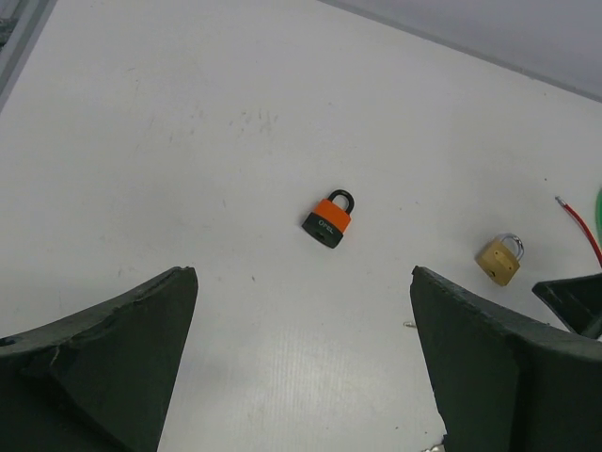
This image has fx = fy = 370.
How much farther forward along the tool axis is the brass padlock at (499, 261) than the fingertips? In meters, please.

0.189m

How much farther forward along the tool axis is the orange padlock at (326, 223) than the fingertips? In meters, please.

0.187m

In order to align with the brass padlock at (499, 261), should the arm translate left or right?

right

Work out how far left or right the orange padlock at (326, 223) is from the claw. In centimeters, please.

right 2.6cm

